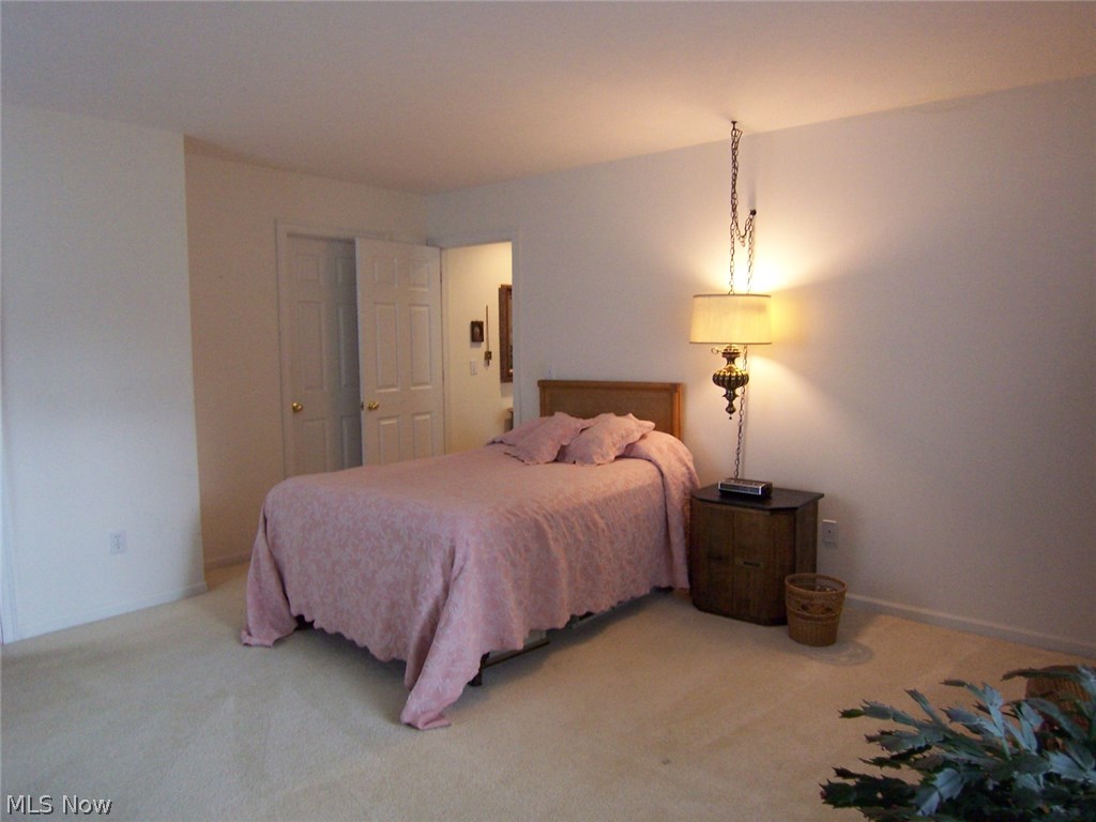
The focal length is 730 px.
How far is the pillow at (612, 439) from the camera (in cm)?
411.9
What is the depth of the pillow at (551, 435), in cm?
432.4
